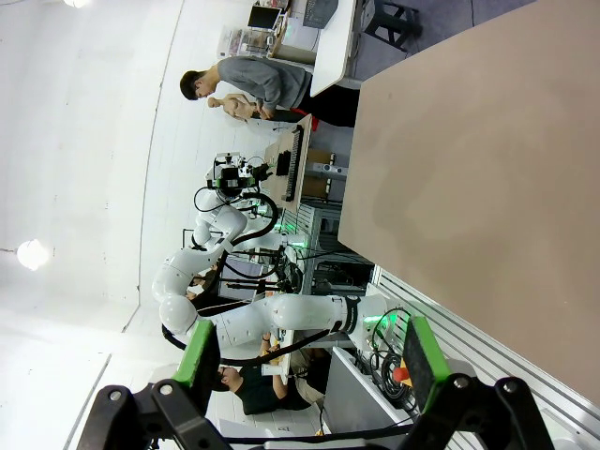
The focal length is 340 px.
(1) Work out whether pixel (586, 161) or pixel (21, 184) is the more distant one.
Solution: pixel (21, 184)
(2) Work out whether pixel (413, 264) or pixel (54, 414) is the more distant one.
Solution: pixel (54, 414)
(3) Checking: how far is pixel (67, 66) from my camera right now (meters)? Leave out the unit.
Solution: 4.01
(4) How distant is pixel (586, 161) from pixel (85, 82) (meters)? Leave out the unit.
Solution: 5.72
